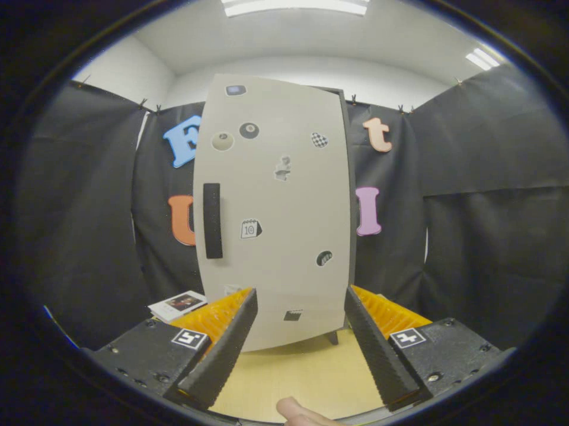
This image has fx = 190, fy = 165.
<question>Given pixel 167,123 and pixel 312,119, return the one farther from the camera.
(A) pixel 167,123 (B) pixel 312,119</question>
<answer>(A) pixel 167,123</answer>
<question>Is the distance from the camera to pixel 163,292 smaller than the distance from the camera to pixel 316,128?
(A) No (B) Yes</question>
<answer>(A) No</answer>
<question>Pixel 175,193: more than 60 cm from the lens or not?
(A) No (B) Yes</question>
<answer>(B) Yes</answer>
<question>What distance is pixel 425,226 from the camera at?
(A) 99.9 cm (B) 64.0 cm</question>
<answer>(A) 99.9 cm</answer>
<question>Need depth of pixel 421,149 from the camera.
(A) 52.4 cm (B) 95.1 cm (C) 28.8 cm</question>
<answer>(B) 95.1 cm</answer>
